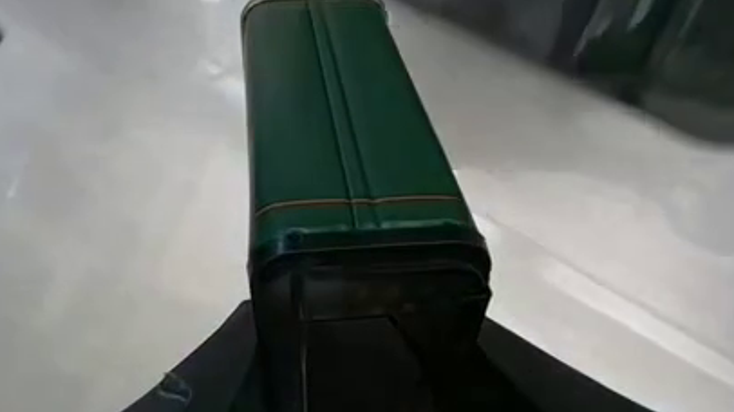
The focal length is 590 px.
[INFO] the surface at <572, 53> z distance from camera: 25.0 cm
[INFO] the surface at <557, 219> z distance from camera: 26.8 cm
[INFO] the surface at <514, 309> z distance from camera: 28.0 cm
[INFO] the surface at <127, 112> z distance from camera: 28.6 cm
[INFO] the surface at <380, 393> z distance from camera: 8.8 cm
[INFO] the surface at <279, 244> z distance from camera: 7.6 cm
